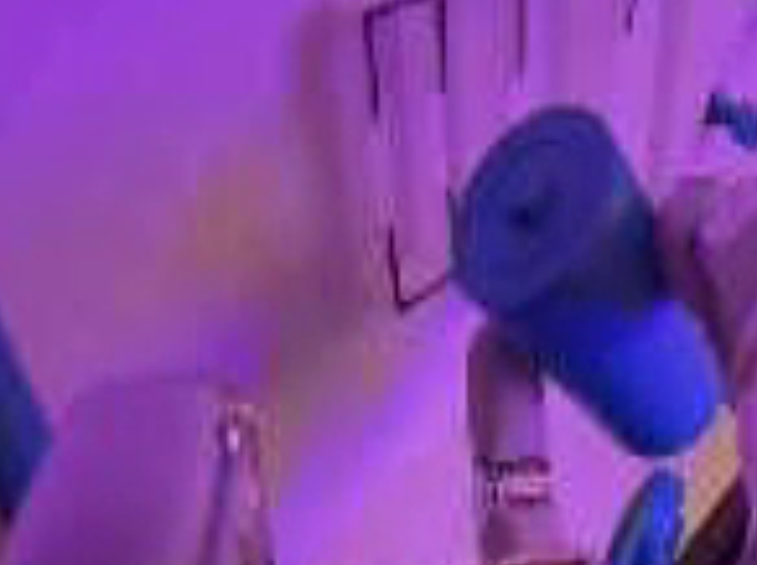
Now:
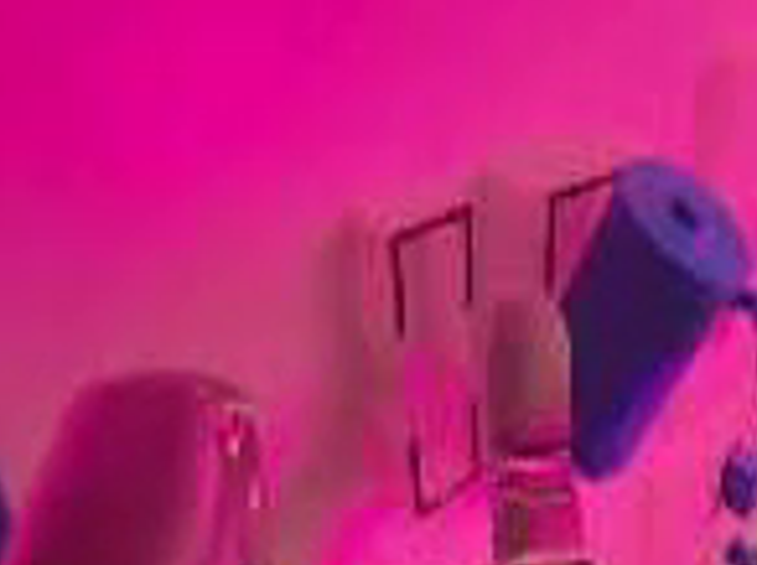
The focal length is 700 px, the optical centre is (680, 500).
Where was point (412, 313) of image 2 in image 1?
[386, 97]
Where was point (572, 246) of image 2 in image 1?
[543, 31]
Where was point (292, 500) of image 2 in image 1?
[271, 299]
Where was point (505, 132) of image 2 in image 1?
out of view
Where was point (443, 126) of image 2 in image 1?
out of view
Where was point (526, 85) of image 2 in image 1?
out of view
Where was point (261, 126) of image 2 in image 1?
out of view
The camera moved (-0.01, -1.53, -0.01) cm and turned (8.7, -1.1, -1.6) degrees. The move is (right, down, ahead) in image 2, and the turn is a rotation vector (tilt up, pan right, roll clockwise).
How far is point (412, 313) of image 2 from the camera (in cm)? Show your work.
In image 1: (386, 97)
Lens distortion: too large to triangulate
Estimated depth ≈ 12.6 cm
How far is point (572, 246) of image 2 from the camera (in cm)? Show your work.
In image 1: (543, 31)
Lens distortion: too large to triangulate
Estimated depth ≈ 14.7 cm
